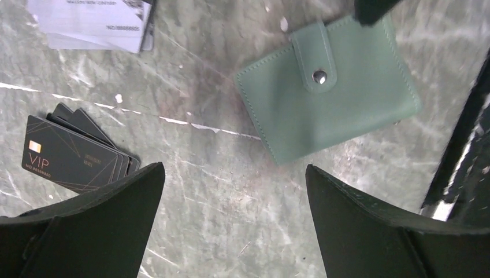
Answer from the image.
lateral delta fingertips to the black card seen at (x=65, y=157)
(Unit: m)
left by 0.152
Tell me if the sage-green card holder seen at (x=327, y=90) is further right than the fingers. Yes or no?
Yes.
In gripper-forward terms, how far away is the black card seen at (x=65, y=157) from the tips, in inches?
1.7
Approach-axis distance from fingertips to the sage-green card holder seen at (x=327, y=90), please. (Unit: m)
0.054
